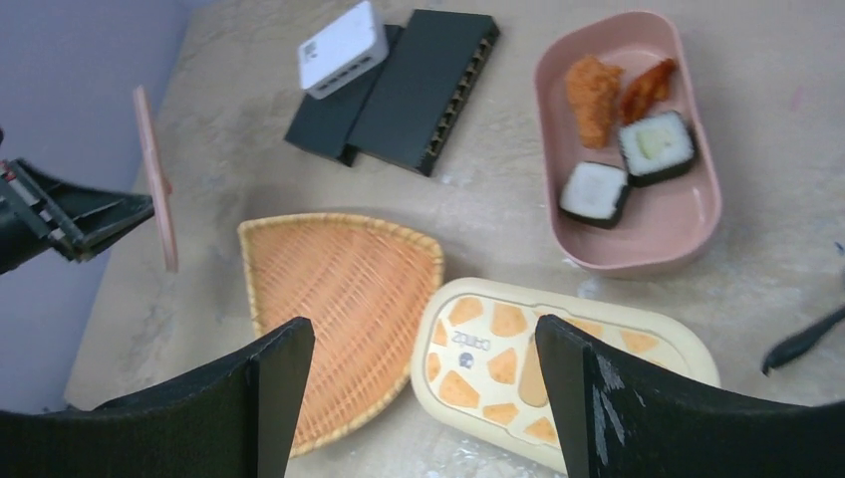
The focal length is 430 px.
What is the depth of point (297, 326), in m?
0.128
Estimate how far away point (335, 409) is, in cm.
37.6
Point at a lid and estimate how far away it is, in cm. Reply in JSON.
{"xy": [159, 184], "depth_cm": 39.8}
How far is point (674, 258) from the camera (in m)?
0.259
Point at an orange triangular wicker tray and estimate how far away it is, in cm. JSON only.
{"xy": [344, 269], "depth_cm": 42.4}
